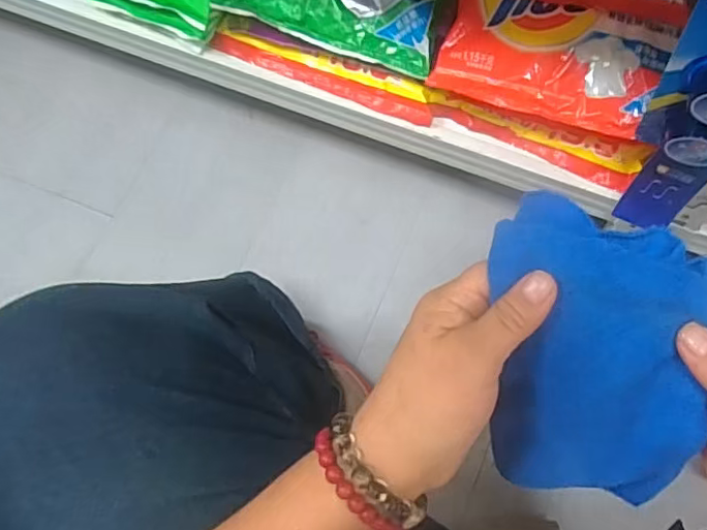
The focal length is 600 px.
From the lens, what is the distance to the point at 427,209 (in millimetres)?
857

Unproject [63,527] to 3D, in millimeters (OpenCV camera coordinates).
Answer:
(-149, 137, 359)

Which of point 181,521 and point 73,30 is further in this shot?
point 73,30

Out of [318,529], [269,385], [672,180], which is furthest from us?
[672,180]

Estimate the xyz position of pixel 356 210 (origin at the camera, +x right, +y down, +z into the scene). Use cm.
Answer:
(1.0, -8.1, 87.2)

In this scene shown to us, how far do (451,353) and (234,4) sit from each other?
0.552 meters

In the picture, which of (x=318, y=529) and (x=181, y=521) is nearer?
(x=318, y=529)

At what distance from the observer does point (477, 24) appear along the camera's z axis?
608 millimetres

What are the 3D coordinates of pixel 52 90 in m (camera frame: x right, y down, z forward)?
(-0.435, -0.263, 0.965)

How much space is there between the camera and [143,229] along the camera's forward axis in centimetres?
89.3

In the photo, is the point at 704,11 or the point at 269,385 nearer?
the point at 704,11

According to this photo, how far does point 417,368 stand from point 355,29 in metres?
0.487

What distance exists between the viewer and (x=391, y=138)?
732 mm

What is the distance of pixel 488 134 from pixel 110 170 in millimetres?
557

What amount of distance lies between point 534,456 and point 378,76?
494 millimetres

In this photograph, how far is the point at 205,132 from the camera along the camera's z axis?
3.011 ft

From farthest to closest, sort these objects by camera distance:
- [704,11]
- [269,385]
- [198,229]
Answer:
[198,229] → [269,385] → [704,11]

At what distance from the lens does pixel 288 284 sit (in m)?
0.853

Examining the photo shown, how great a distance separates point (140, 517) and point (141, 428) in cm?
4.8

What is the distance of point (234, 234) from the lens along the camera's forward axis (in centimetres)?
87.1

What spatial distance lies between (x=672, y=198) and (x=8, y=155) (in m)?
0.912

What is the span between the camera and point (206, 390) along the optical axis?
412 millimetres

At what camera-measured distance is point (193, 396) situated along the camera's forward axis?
405 millimetres
